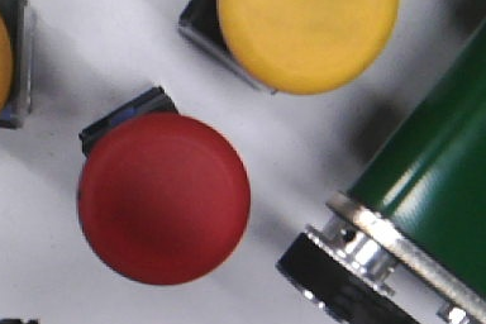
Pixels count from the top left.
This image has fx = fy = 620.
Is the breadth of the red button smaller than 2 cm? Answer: No.
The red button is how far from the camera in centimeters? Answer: 13.4 cm.
